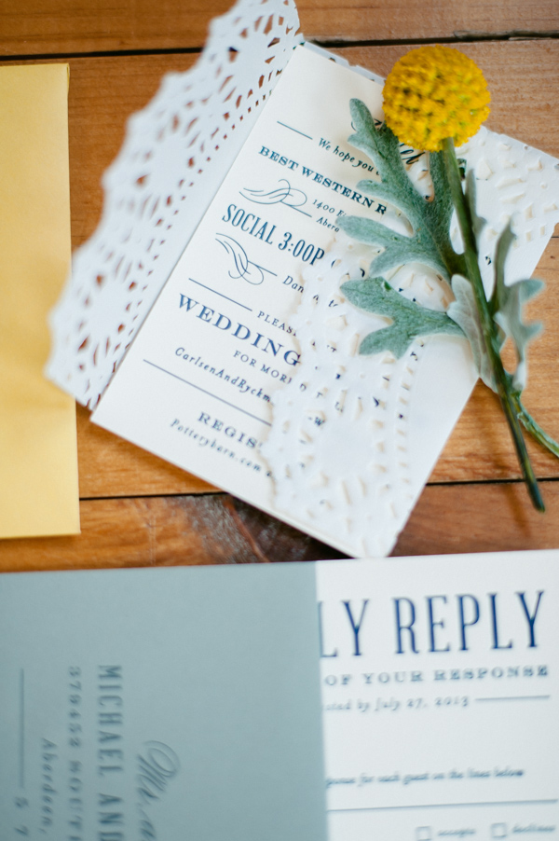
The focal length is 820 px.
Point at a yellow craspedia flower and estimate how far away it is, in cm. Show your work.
Position in the image: (435, 98)
Edge pixels: (385, 117), (484, 79)
Size in the image = √((484 - 385)² + (117 - 79)²) = 106 px
True size ≈ 3.0 cm
Distance = focal length × true size / size in the image = 820 × 3.0 / 106 = 23.2 cm
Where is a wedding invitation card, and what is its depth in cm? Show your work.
Position in the image: (245, 290)
Edge pixels: (178, 461), (331, 62)
Size in the image = √((331 - 178)² + (461 - 62)²) = 427 px
True size ≈ 13.6 cm
Distance = focal length × true size / size in the image = 820 × 13.6 / 427 = 26.1 cm
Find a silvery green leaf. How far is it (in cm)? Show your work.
Position in the image: (404, 200)
Edge pixels: (356, 100), (447, 281)
Size in the image = √((447 - 356)² + (281 - 100)²) = 203 px
True size ≈ 6.3 cm
Distance = focal length × true size / size in the image = 820 × 6.3 / 203 = 25.4 cm
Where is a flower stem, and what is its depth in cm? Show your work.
Position in the image: (487, 323)
Edge pixels: (445, 141), (538, 510)
Size in the image = √((538 - 445)² + (510 - 141)²) = 381 px
True size ≈ 11.5 cm
Distance = focal length × true size / size in the image = 820 × 11.5 / 381 = 24.8 cm
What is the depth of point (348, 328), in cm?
25.7
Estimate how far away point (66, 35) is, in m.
0.272
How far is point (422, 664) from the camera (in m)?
0.249
